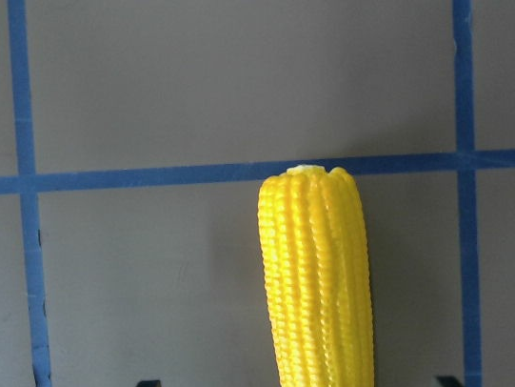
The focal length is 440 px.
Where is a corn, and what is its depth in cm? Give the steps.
Location: (311, 231)
Edge pixels: (269, 317), (370, 308)
Size in the image = sqrt((370 - 269)^2 + (317 - 308)^2) = 101 px
Physical size ≈ 4.9 cm
Depth = focal length * physical size / size in the image = 440 * 4.9 / 101 = 21.3 cm
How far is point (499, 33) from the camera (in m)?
0.230
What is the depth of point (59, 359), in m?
0.248
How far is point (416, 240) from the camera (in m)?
0.239
